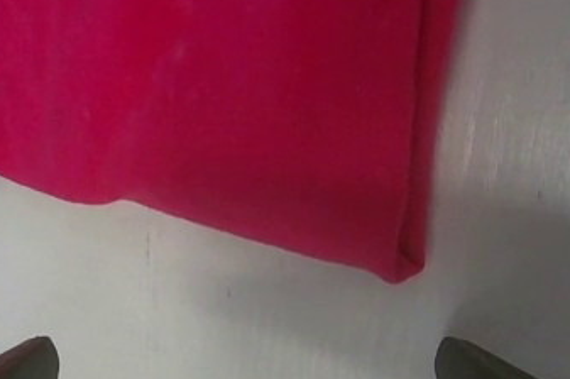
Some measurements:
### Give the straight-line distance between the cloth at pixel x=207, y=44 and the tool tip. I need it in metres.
0.082 m in a straight line.

